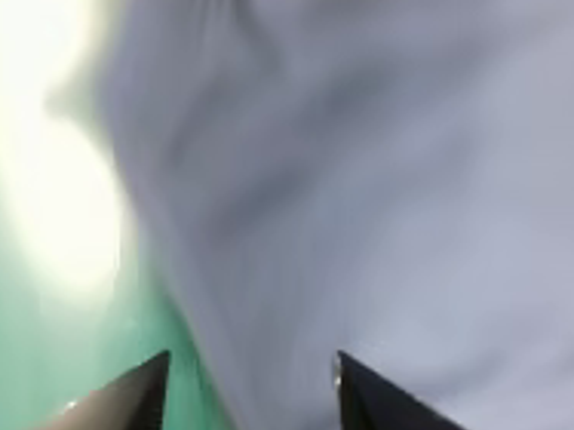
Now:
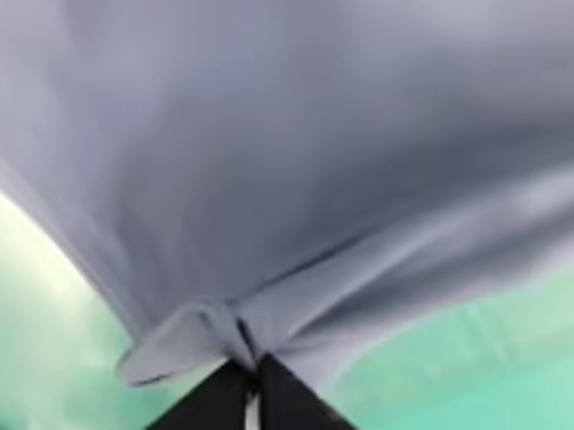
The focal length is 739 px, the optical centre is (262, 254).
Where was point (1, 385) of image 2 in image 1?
out of view
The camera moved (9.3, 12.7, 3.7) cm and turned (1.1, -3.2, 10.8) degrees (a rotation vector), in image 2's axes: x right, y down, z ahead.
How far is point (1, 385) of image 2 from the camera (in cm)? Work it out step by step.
Same point in image 1: out of view, so can't triangulate
Depth ≈ 31.5 cm
